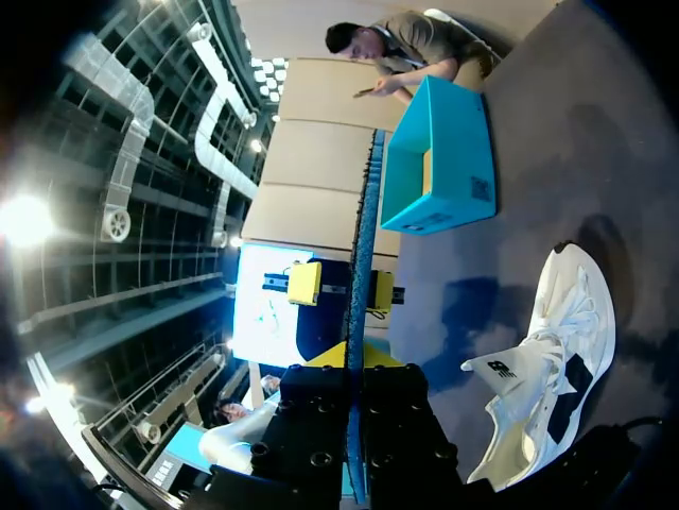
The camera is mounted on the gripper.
Relative to the camera, is pixel (183,196) nearer than pixel (348,145)? (Y/N)
N
Relative to the camera, is pixel (231,100) nearer than pixel (522,251)? (Y/N)
N
Relative to the camera, is pixel (177,197) nearer than pixel (222,150)? (Y/N)
Y
Tell me how far into the scene pixel (329,232) sits, measured from the camera.
roughly 2.00 metres
Give an estimate of the distance between pixel (183,196) and pixel (177,197).
roughly 0.19 metres
Judging from the image, how far is pixel (222,150) from pixel (231,100)?
roughly 1.41 metres
